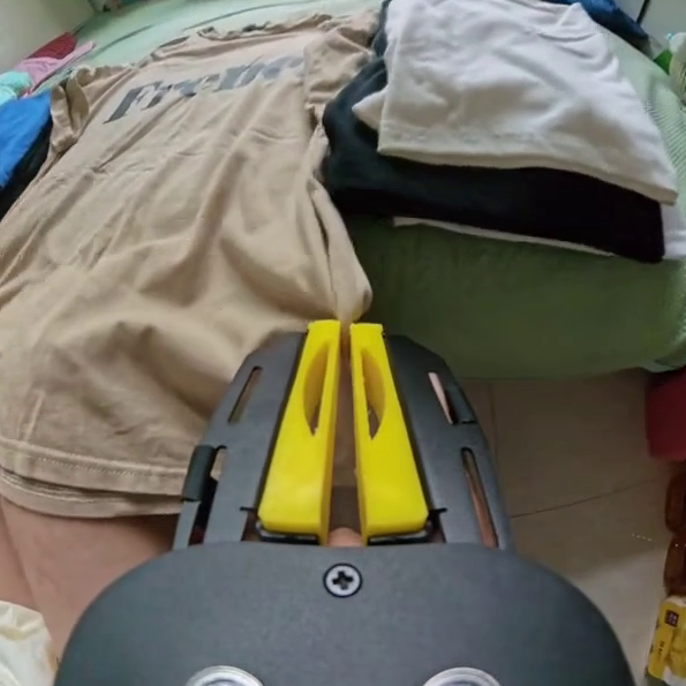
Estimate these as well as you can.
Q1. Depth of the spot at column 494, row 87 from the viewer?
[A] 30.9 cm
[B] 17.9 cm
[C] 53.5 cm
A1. [B] 17.9 cm

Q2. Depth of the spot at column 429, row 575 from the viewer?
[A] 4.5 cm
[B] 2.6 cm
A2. [A] 4.5 cm

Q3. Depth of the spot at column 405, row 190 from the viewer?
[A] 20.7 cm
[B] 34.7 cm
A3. [A] 20.7 cm

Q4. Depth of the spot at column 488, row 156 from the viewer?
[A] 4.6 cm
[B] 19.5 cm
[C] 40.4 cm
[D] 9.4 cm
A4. [B] 19.5 cm

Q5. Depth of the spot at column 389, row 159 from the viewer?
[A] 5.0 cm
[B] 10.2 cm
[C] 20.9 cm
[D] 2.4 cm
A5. [C] 20.9 cm

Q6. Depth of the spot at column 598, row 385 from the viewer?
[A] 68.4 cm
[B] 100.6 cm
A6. [A] 68.4 cm

